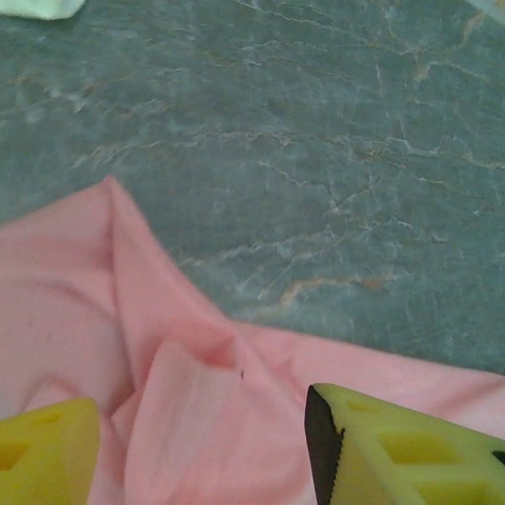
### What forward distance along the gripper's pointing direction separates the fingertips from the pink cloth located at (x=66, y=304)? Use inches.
About 4 inches

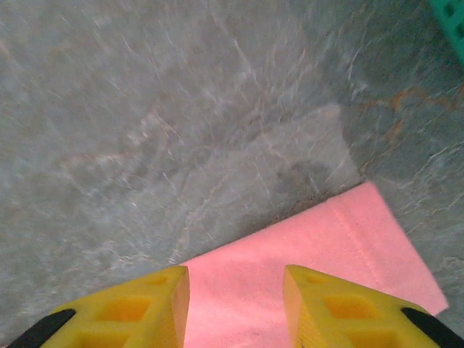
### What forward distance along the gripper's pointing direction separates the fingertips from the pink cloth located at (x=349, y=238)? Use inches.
About 2 inches

